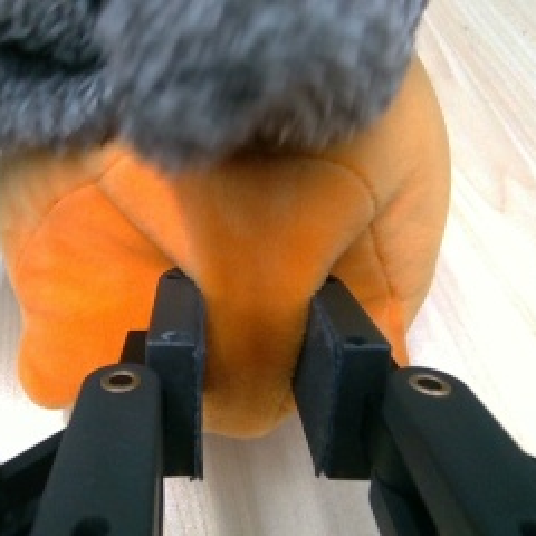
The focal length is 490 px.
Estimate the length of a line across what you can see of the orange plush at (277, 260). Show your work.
Physical size ≈ 9.9 cm
Endpoints: (23, 319), (443, 222)
Apparent size = √((443 − 23)² + (319 − 222)²) = 431 px
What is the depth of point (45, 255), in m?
0.10
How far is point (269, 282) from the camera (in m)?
0.08
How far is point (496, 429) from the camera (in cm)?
5.9
